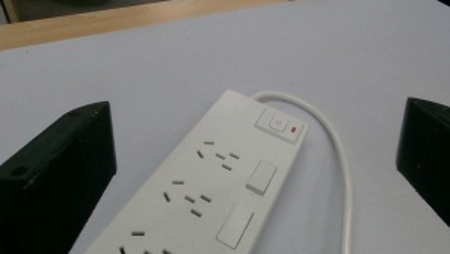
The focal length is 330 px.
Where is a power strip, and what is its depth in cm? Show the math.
Position in the image: (183, 233)
Edges: (155, 172), (248, 253)
Apparent span = √((248 - 155)² + (253 - 172)²) = 123 px
Real span ≈ 8.4 cm
Distance from the camera = focal length · real span / apparent span = 330 · 8.4 / 123 = 22.5 cm
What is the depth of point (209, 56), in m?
0.397
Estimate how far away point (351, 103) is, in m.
0.359
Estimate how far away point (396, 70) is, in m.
0.418
